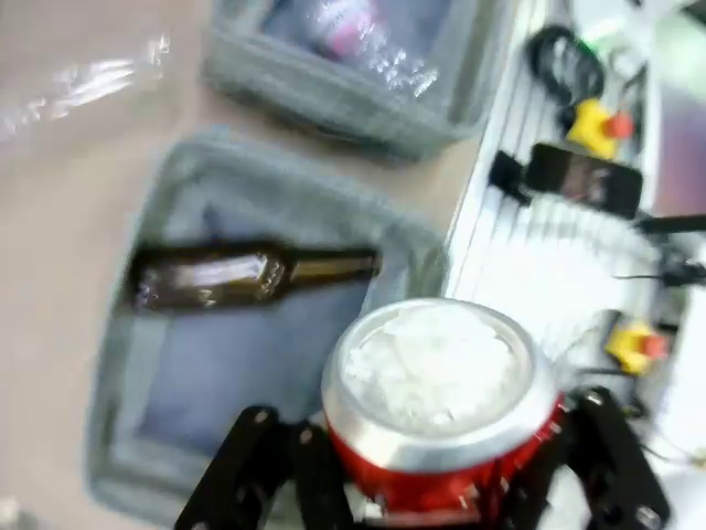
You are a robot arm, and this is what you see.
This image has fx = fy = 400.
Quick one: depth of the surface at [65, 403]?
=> around 28.8 cm
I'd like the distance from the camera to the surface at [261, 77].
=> around 26.5 cm
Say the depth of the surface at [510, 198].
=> around 53.9 cm
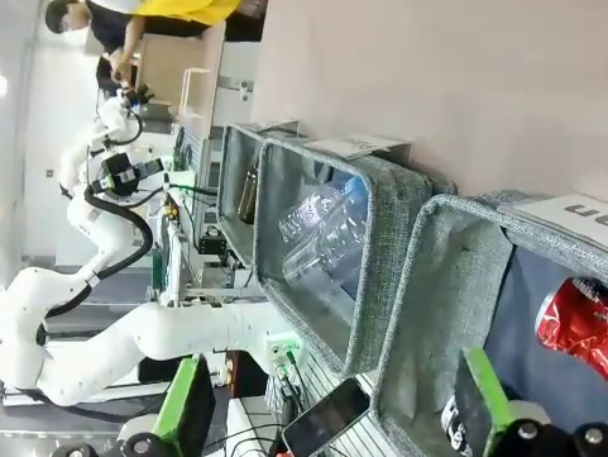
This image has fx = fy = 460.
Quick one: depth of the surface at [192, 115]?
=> around 224.0 cm
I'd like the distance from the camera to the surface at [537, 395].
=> around 32.0 cm
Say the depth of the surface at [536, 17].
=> around 33.1 cm
